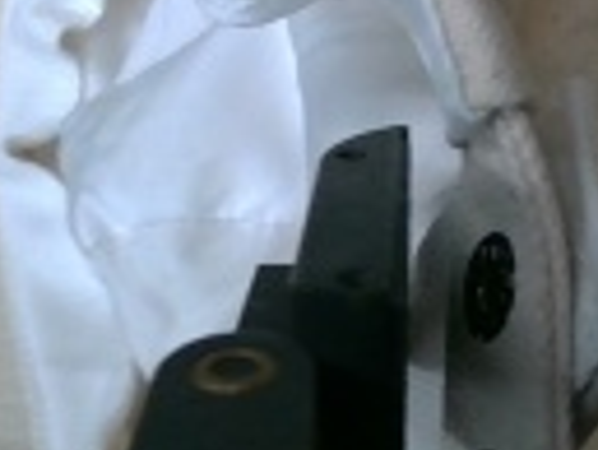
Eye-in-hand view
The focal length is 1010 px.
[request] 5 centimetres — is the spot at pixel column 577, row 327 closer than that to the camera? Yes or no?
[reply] no
